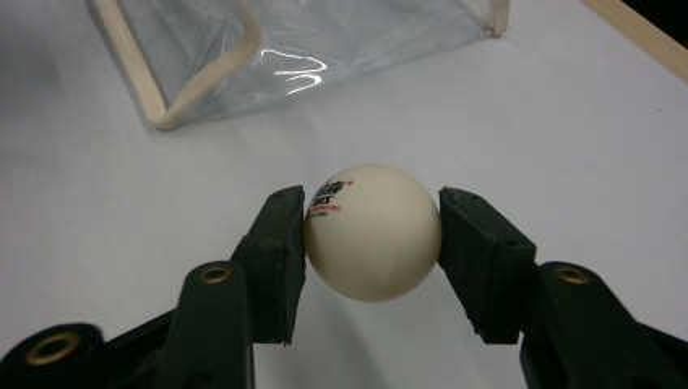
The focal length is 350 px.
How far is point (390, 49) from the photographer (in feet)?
0.781

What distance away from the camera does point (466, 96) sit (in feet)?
0.739

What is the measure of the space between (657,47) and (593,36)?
101 millimetres

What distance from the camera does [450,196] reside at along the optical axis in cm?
9.2

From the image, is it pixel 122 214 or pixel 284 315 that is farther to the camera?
pixel 122 214

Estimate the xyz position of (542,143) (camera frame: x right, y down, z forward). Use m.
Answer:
(0.122, -0.031, 0.214)

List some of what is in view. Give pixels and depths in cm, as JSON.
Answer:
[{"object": "bag", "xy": [268, 49], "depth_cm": 22.1}, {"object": "white ping-pong ball", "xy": [374, 243], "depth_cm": 8.0}]

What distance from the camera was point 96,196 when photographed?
0.157 meters

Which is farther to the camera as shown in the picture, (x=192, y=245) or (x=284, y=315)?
(x=192, y=245)

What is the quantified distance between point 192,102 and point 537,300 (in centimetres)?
16.3

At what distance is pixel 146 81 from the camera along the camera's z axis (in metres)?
0.185

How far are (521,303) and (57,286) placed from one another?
16.2 centimetres

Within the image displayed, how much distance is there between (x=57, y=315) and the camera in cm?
13.2

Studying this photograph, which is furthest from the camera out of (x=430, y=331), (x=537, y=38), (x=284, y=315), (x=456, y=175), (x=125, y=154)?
(x=537, y=38)

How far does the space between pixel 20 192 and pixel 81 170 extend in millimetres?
24

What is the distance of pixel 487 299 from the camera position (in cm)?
7.4

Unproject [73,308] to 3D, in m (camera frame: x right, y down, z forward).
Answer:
(-0.103, 0.044, 0.134)

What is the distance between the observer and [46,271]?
139mm
